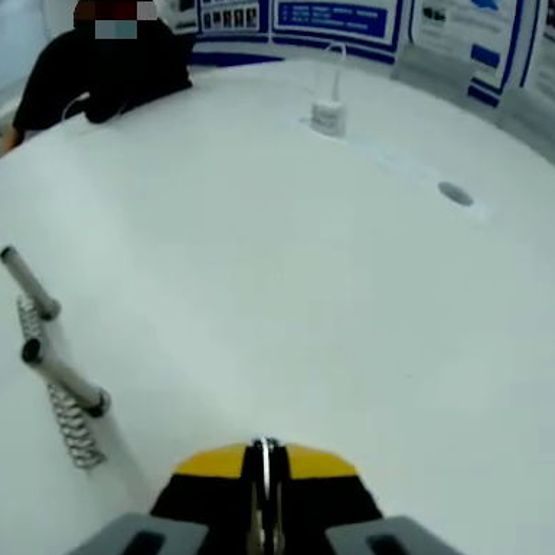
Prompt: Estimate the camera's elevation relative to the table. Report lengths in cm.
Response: 13.8

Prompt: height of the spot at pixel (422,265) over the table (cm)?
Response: 0.0

